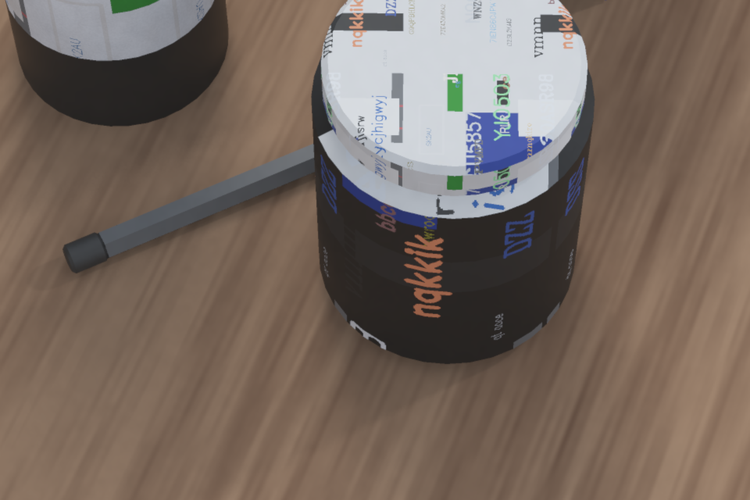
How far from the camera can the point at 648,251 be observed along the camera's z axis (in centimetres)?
81.6

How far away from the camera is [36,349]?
2.618 feet

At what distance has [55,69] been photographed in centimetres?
82.2

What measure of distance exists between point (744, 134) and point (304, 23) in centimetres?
16.3

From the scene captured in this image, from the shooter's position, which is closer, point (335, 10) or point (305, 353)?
point (305, 353)

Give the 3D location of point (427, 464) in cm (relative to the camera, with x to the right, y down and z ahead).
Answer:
(1.7, 6.9, 77.5)

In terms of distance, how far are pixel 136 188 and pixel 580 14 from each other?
17.4 cm

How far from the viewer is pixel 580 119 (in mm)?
723

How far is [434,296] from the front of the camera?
75.0 centimetres

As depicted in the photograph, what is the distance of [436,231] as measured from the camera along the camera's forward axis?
717 millimetres

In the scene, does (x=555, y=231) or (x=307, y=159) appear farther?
(x=307, y=159)

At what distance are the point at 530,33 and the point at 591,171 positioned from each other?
123 mm

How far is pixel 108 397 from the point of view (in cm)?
78.9

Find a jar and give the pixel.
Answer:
(450, 170)

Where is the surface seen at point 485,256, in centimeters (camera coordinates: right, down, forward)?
(3.4, 0.2, 73.1)

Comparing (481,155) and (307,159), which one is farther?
(307,159)

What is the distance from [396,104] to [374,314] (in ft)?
0.307

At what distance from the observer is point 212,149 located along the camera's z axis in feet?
2.750
